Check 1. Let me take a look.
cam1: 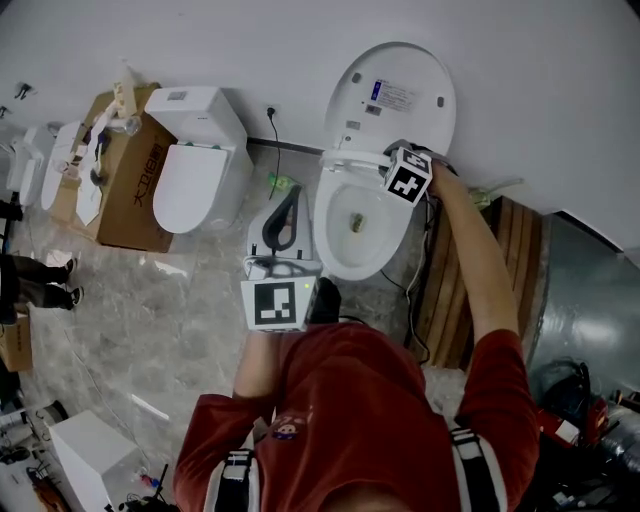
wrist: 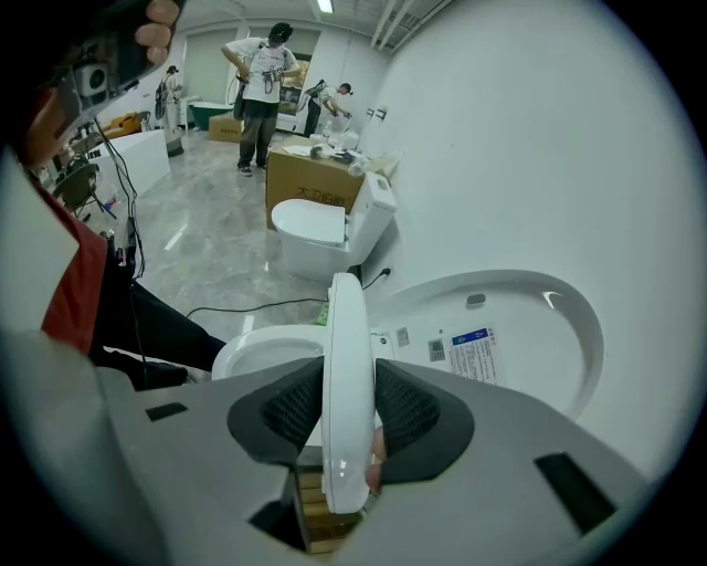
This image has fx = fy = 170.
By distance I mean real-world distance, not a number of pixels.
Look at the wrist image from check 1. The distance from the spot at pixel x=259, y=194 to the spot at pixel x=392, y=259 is 160.6 cm.
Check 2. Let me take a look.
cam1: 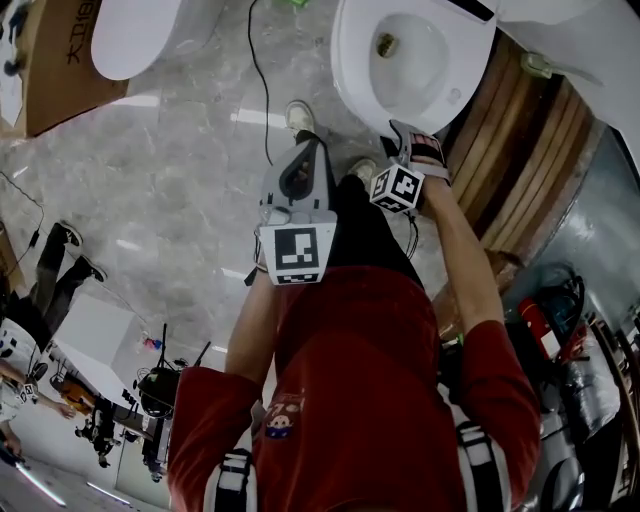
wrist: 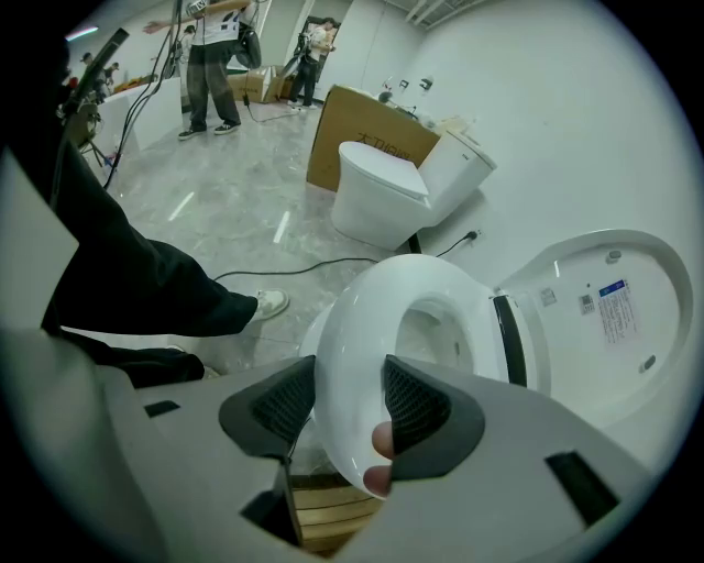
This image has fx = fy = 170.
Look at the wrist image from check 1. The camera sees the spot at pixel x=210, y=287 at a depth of 87.3 cm.
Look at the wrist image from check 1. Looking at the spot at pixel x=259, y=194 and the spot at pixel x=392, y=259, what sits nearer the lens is the spot at pixel x=392, y=259.
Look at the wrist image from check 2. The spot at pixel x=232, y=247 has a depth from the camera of 66.7 cm.
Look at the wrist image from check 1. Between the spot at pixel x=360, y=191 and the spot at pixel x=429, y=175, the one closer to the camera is the spot at pixel x=429, y=175.
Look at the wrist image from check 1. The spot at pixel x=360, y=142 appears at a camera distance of 250.8 cm.
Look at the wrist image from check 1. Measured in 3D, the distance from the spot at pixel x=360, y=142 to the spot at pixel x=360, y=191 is 254.4 cm.
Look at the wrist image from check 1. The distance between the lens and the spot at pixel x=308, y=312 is 104.8 cm.
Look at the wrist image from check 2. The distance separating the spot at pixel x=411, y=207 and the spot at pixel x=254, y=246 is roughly 76.2 cm.
